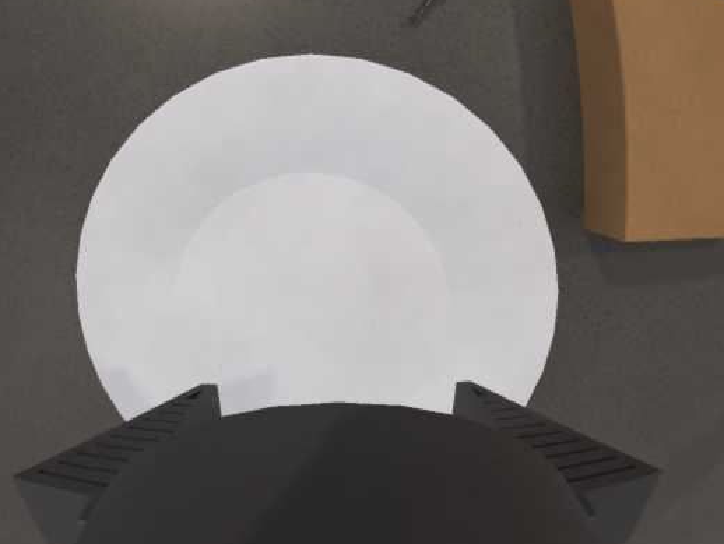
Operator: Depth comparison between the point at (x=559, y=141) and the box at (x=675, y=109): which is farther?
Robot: It's the point at (x=559, y=141).
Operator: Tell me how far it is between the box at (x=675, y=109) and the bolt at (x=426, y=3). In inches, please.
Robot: I get 4.7 inches.
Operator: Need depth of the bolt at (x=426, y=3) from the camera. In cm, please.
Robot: It's 16.5 centimetres away.
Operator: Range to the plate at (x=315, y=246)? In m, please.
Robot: Approximately 0.191 metres.
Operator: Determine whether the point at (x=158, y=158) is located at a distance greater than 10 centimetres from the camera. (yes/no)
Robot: yes
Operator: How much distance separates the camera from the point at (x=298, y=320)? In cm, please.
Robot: Close to 19.9 centimetres.
